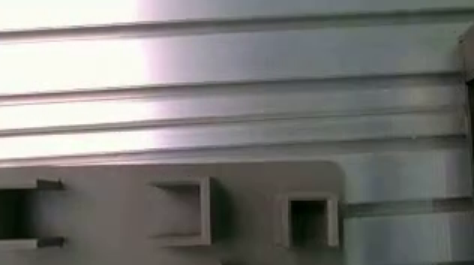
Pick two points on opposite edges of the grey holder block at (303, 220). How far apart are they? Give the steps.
Physical size ~ 3.4 cm
Opposite edges: (276, 220), (339, 220)
Size in pixels = 339 - 276 = 63 px
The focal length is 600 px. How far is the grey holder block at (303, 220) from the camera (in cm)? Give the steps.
Depth = focal length * physical size / size in pixels = 600 * 3.4 / 63 = 32.4 cm
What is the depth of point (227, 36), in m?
0.37
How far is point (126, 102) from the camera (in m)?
0.37
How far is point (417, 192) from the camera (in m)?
0.37
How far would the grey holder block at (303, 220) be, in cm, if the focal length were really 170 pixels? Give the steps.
Depth = focal length * physical size / size in pixels = 170 * 3.4 / 63 = 9.2 cm
